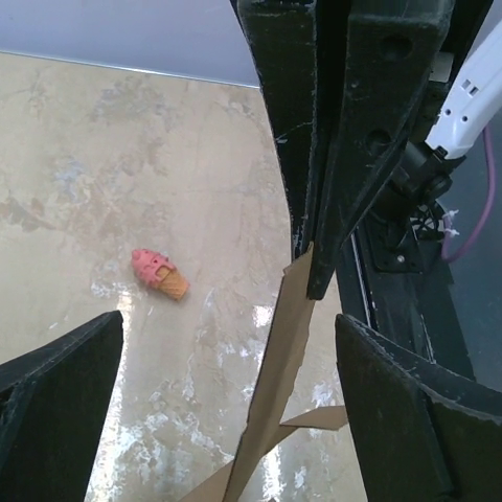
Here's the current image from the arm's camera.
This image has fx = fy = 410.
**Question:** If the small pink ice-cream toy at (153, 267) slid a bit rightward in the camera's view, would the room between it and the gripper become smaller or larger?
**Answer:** smaller

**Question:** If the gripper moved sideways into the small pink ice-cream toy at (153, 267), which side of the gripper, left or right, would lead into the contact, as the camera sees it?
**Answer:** left

